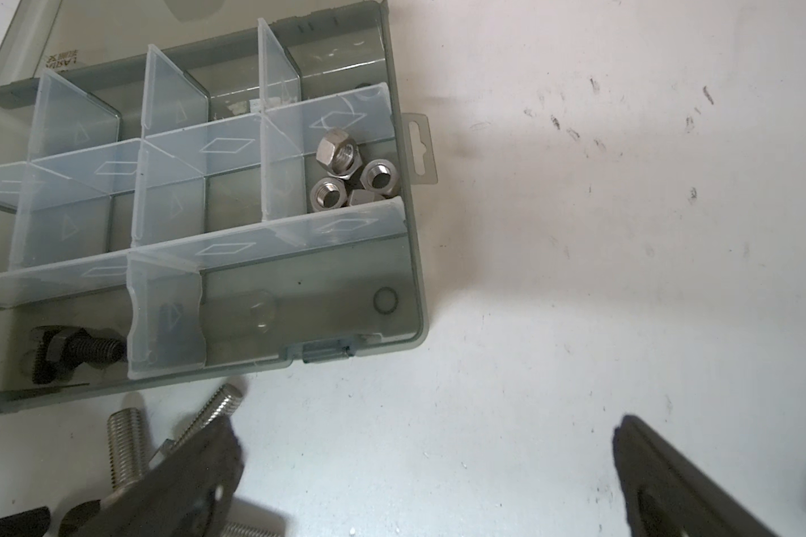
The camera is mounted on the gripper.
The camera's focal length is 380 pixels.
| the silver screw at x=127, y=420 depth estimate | 22.6 cm |
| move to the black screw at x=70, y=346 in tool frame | Left 21.9 cm; down 8.1 cm; forward 11.6 cm |
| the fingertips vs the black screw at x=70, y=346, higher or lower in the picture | Lower |
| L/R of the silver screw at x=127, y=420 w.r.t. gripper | Left |
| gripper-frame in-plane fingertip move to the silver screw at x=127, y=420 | Left 17.5 cm; down 10.9 cm |
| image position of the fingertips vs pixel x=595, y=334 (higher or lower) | Lower |
